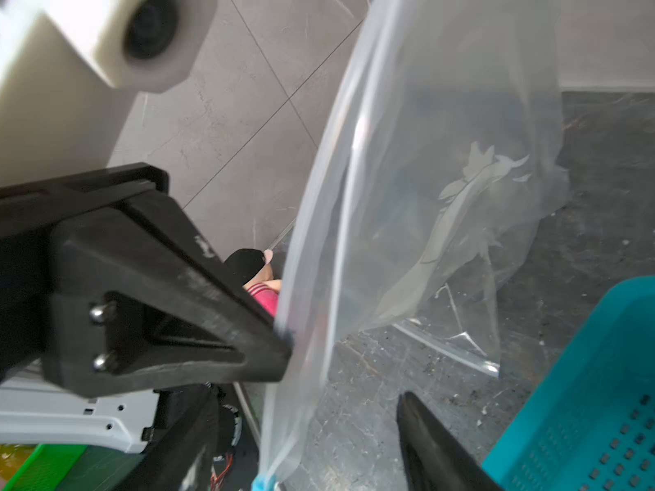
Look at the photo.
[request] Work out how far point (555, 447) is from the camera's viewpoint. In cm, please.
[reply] 23.2 cm.
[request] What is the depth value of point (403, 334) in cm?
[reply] 38.6 cm.
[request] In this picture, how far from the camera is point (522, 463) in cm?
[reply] 20.8 cm.
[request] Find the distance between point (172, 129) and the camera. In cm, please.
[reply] 49.2 cm.
